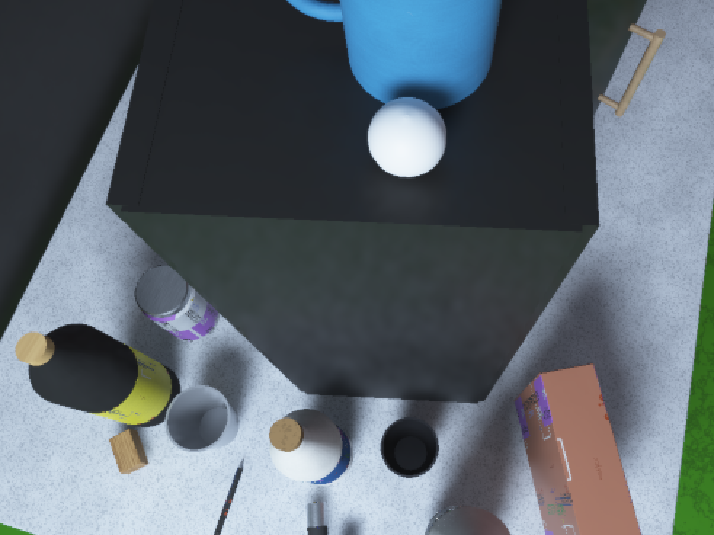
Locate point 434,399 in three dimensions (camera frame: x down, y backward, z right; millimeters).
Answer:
(179, -917, 106)

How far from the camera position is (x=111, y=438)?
0.929m

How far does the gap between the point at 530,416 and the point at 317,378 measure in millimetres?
267

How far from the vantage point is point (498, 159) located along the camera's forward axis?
351mm

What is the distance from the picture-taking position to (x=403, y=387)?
84.1 centimetres

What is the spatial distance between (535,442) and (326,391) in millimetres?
282

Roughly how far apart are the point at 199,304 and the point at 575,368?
486mm

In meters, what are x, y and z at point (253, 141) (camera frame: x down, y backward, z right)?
(-0.068, -0.366, -0.055)

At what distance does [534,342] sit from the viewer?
950 mm

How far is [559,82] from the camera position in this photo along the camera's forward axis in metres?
0.363

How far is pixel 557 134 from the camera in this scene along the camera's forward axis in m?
0.353

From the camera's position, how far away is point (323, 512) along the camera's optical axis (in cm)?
88.2

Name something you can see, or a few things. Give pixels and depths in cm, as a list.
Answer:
- cup (409, 447): 91.5 cm
- mug (403, 9): 28.9 cm
- block (128, 451): 92.1 cm

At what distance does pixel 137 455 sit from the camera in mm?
918
